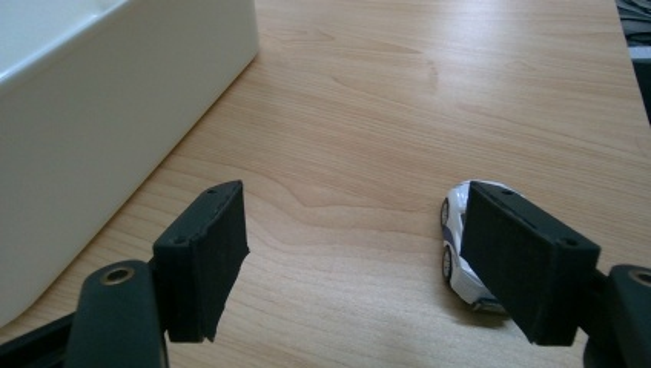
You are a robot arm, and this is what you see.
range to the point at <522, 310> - 3.0 inches
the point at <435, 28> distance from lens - 11.1 inches
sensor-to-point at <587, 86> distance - 9.2 inches
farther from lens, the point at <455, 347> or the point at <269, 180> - the point at <269, 180>
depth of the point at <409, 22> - 11.4 inches
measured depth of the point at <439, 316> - 5.9 inches
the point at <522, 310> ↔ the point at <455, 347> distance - 3.1 inches
